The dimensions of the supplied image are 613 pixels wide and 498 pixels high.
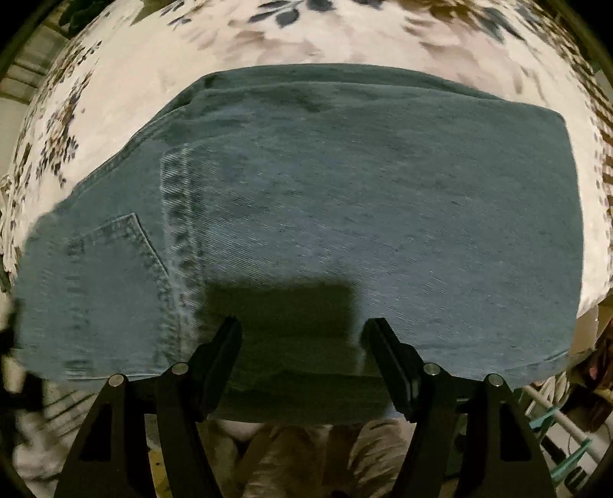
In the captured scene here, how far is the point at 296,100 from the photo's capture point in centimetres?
11.4

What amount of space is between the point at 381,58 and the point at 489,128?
88 millimetres

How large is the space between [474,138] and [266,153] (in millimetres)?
125

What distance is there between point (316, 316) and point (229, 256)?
56mm

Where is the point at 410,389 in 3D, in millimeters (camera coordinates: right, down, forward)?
(36, 46, 66)

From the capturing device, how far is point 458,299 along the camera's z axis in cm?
11.2

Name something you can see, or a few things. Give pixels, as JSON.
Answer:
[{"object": "white floral bedspread", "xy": [345, 34]}, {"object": "back pocket", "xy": [111, 268]}]

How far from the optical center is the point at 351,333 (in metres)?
0.119

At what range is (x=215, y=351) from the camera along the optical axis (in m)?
0.085

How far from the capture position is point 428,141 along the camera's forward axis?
108mm

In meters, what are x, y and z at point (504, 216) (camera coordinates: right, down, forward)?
(0.121, -0.024, 0.106)

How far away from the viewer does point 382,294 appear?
0.116 metres

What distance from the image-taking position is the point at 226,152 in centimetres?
11.4

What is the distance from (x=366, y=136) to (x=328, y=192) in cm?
3.8

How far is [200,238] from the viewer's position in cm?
12.2
